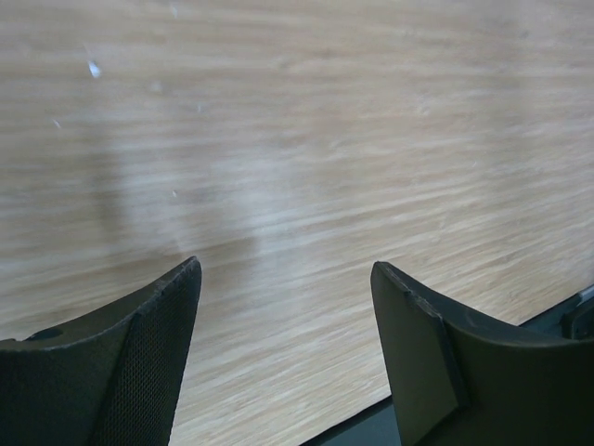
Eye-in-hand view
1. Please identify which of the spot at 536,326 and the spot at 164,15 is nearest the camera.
the spot at 164,15
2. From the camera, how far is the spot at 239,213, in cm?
~18.7 cm
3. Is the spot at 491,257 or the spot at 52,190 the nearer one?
the spot at 52,190
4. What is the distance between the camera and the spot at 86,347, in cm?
~6.6 cm
